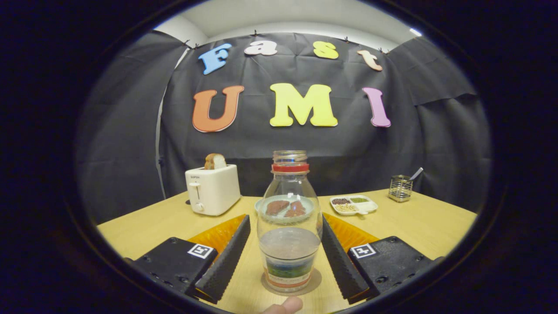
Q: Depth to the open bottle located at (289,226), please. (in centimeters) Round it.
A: About 10 cm.
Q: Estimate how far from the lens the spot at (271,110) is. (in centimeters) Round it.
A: About 67 cm.
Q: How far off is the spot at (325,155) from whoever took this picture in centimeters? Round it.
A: About 67 cm.
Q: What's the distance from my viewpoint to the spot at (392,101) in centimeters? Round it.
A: About 67 cm.
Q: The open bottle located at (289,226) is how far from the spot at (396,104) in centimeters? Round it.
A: About 110 cm.
